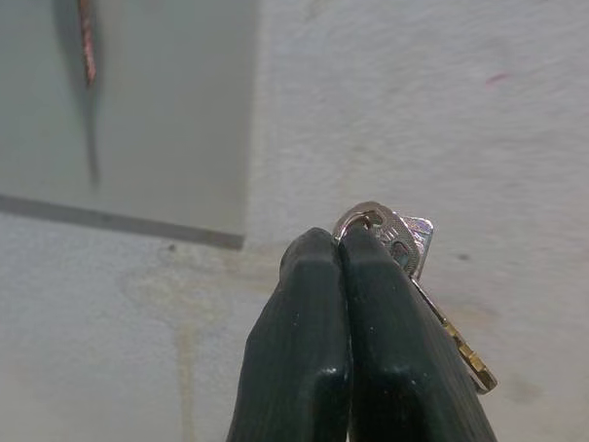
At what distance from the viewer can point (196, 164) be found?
0.173m

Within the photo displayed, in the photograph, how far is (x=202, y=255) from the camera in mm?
195

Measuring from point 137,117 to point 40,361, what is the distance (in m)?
0.185

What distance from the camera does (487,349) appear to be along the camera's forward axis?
193 mm

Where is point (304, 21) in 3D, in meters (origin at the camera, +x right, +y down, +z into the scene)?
(0.003, -0.073, 0.144)

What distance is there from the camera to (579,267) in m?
0.167

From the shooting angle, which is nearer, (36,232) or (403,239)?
(403,239)

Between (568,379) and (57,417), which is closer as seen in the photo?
(568,379)

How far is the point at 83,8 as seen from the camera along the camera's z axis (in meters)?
0.151

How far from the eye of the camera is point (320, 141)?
0.162 metres

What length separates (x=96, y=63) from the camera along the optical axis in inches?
6.31

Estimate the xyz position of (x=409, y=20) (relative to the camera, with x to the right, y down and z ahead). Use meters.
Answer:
(0.041, -0.071, 0.139)

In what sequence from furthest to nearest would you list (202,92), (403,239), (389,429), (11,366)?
(11,366), (202,92), (403,239), (389,429)

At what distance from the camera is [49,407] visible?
0.888 feet

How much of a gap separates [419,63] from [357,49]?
23 mm

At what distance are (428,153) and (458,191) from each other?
21 mm

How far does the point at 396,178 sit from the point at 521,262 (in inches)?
2.65

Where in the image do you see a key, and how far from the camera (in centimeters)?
(409, 253), 12.8 centimeters
